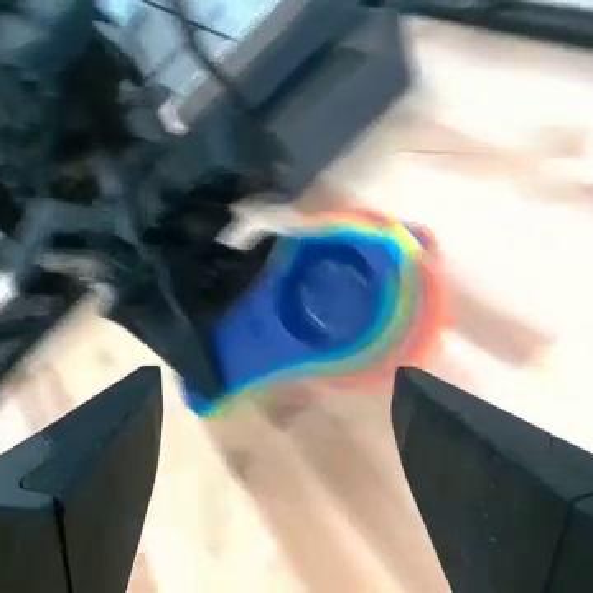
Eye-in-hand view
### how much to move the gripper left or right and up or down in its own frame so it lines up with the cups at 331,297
Right: 0.04 m, down: 0.03 m

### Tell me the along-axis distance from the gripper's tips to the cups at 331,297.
About 0.14 m

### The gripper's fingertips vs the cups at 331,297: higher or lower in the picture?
Lower

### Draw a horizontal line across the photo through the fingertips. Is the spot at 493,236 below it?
No

